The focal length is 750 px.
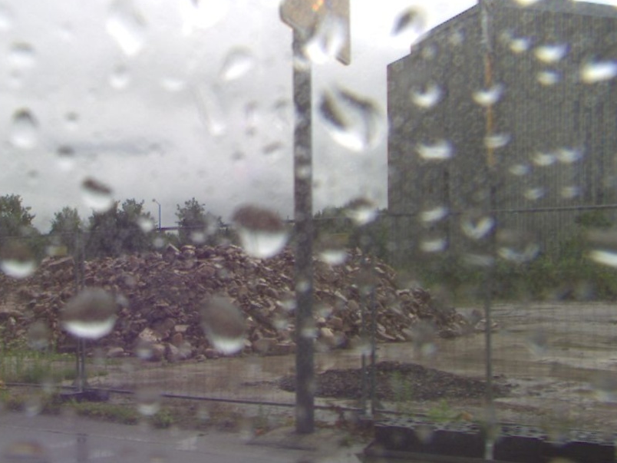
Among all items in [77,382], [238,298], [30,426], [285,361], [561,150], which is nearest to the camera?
[30,426]

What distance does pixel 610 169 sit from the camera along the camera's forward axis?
246 feet

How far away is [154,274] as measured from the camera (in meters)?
16.7

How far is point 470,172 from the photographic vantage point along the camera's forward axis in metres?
73.8

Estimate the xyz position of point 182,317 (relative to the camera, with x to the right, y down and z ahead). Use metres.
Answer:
(-2.63, 1.71, 15.52)

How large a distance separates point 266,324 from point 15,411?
7.70 meters

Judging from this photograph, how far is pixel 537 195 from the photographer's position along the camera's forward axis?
233 ft

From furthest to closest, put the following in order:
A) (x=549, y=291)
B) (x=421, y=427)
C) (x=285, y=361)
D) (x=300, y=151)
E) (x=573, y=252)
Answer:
(x=573, y=252)
(x=549, y=291)
(x=285, y=361)
(x=300, y=151)
(x=421, y=427)

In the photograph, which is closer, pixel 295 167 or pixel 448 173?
pixel 295 167

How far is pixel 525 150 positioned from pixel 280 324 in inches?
2307

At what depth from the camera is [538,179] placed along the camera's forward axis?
233 feet

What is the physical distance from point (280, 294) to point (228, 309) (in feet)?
6.71

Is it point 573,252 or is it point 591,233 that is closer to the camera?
point 573,252

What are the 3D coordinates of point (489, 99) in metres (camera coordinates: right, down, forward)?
(1.34, -0.96, 6.29)

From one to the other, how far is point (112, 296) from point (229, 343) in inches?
127

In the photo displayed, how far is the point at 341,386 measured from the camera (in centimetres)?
988

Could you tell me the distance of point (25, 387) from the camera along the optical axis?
28.8 ft

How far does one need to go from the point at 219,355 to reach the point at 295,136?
26.6ft

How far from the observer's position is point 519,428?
6930 millimetres

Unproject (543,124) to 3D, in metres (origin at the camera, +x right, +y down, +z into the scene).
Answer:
(19.68, -8.67, 71.75)

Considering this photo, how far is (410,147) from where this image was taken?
82.2m

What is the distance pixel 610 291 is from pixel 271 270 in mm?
32753

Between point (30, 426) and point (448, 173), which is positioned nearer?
point (30, 426)
